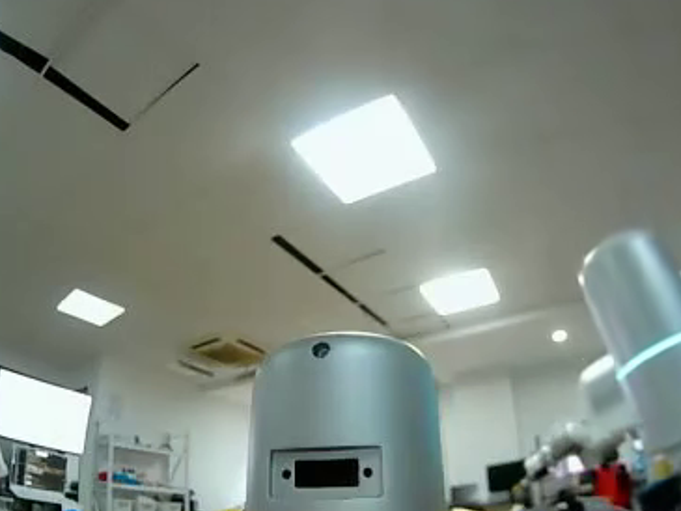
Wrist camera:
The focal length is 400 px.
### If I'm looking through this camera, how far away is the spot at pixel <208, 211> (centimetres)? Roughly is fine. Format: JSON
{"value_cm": 246}

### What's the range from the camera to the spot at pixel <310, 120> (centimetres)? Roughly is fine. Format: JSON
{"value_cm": 198}

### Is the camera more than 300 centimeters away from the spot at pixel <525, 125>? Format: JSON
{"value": false}

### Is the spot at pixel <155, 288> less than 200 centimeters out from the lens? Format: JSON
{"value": false}

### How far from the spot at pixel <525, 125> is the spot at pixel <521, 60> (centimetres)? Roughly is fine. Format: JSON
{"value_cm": 44}

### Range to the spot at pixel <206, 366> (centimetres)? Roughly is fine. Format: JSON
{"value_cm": 464}

